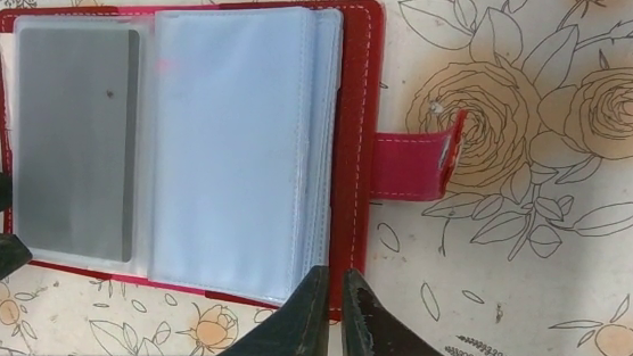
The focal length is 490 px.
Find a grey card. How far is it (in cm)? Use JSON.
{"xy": [75, 105], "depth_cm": 18.5}
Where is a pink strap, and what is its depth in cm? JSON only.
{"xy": [414, 157], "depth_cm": 15.5}
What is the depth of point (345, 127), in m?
0.157
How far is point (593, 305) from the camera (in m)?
0.145
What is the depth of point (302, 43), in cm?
15.2
